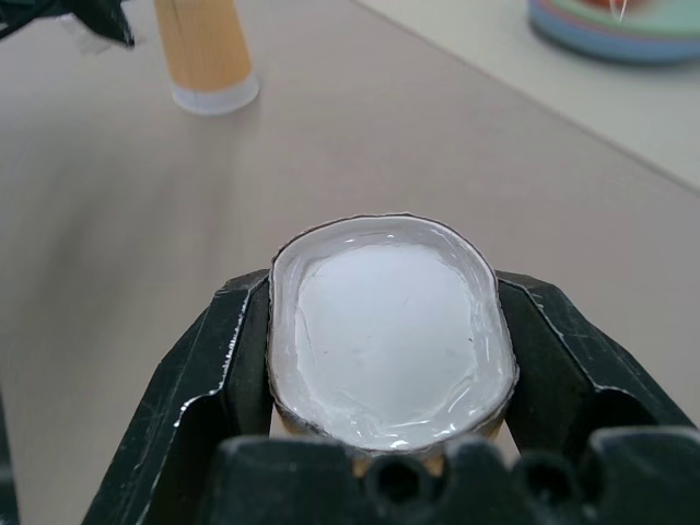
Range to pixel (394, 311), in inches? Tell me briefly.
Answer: The z-distance from the camera to pixel (394, 311) is 3.5 in.
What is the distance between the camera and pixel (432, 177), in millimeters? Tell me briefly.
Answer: Pixel (432, 177) lies at roughly 296 mm from the camera.
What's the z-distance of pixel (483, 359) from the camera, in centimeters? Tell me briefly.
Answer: From the lens, pixel (483, 359) is about 7.8 cm away.
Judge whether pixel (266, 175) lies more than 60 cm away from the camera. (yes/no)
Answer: no
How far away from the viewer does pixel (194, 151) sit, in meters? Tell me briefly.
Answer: In this image, the depth of pixel (194, 151) is roughly 0.318 m.
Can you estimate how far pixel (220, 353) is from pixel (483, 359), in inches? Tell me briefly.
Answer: distance from pixel (483, 359) to pixel (220, 353) is roughly 1.8 in
